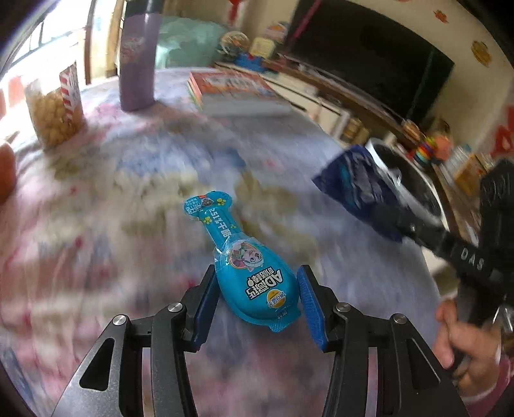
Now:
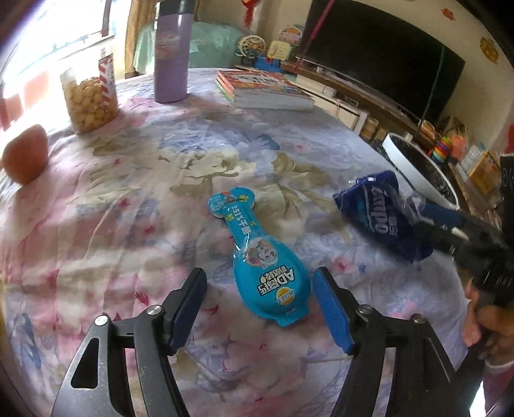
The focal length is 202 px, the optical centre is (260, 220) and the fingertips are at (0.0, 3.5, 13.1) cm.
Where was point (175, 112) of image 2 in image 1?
[138, 124]
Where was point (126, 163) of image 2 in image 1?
[82, 191]
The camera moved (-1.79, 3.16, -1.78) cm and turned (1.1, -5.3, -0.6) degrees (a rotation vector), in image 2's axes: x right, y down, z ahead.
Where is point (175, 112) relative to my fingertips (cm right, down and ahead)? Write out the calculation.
Match in image 1: (138, 124)
Lens distortion: noticeable, but triangulation still works here
With the camera's turn undone = (138, 124) rotated by (-1.1, 5.3, 0.6) degrees = (164, 132)
Parallax in y = 132 - 112 = 20 px
Pixels from centre = 132 - 220 = -88 px
Depth = (focal length * move down - pixels from centre * move ahead) / parallax = (202 * 3.16 - (-88) * (-1.78)) / 20 = (638.32 - 156.64) / 20 = 481.68 / 20 = 24.1 cm
Right of the camera: about -12.1 cm
Down from the camera: about -15.5 cm
From the fingertips = (right, down, depth) - fingertips = (-12.1, -15.5, 24.1) - (0.0, 3.5, 13.1) = (-12.1, -19.0, 11.0) cm
If I closed now, would that point be between the fingertips? no
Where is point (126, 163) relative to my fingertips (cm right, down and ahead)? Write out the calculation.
Match in image 1: (82, 191)
Lens distortion: too large to triangulate
Depth by eye: about 16.9 cm
Right of the camera: about -13.9 cm
Down from the camera: about -5.9 cm
From the fingertips = (right, down, depth) - fingertips = (-13.9, -5.9, 16.9) - (0.0, 3.5, 13.1) = (-13.9, -9.4, 3.8) cm
If I closed now, would that point be between the fingertips? no
